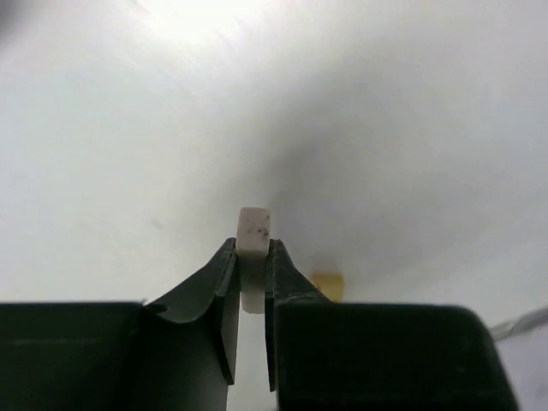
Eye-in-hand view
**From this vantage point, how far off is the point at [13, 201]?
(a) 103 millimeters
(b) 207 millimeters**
b

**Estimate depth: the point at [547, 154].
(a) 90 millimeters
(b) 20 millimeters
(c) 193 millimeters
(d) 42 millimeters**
c

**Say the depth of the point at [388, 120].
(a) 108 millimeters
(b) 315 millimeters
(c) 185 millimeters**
c

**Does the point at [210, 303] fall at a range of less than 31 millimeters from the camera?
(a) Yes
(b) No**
b

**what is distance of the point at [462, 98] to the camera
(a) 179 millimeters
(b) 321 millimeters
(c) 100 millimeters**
a

